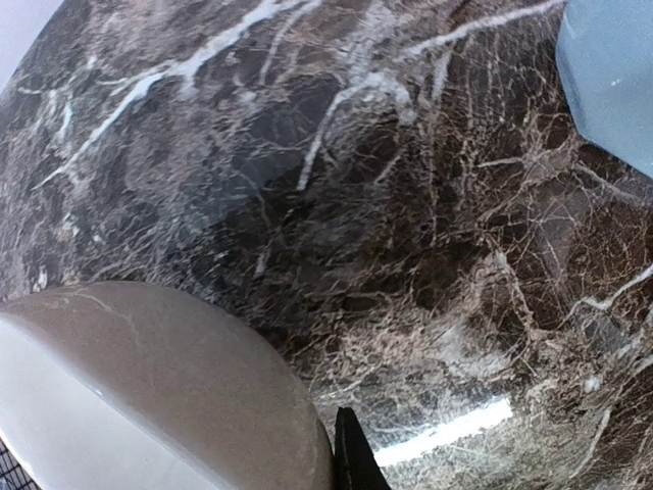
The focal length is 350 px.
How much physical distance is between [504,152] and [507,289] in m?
0.05

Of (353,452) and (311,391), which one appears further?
(311,391)

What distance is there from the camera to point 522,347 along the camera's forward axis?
0.383 ft

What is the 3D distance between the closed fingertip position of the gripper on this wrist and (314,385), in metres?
0.05

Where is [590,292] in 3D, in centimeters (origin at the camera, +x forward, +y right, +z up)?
(10.7, 10.7, -1.8)

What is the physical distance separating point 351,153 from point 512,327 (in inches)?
3.57

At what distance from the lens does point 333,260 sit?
13.3cm

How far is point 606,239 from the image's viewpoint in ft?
0.34

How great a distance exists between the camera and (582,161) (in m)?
0.10

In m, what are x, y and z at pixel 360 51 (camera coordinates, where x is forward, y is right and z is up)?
(0.121, 0.017, 0.075)

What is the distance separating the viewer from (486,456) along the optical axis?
0.408 feet

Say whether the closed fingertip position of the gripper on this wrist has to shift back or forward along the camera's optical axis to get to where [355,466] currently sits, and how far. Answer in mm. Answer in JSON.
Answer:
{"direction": "back", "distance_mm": 30}

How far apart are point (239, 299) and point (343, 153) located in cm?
7.4

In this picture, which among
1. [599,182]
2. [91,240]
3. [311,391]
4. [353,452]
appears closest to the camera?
[353,452]

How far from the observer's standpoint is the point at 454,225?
4.72 inches

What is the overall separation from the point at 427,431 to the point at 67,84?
10.79 inches

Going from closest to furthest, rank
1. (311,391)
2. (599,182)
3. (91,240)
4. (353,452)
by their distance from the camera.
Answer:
(353,452) → (599,182) → (311,391) → (91,240)

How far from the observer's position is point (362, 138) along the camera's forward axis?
12.5 centimetres

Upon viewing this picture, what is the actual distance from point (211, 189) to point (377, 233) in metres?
0.07

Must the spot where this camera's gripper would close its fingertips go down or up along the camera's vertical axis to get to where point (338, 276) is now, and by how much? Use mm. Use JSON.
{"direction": "up", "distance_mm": 40}

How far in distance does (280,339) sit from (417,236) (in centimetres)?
7.0

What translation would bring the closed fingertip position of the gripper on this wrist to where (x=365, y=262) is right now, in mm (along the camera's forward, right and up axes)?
(36, 18, 45)

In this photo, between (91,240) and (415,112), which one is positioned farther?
(91,240)

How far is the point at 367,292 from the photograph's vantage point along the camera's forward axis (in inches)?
5.15

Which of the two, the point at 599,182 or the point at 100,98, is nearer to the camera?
the point at 599,182

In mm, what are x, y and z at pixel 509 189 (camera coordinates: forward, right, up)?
(113, 70, 20)

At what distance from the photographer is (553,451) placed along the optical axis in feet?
0.38
